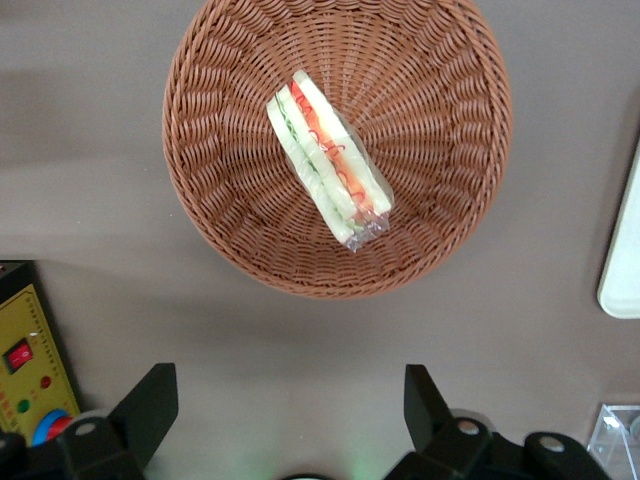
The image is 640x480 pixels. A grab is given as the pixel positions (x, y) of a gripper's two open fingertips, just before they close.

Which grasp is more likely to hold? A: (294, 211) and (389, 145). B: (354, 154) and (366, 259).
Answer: A

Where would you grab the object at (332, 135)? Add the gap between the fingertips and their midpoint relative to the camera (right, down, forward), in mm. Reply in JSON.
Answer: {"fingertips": [[298, 207], [378, 142]], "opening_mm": 79, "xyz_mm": [11, -53, 296]}

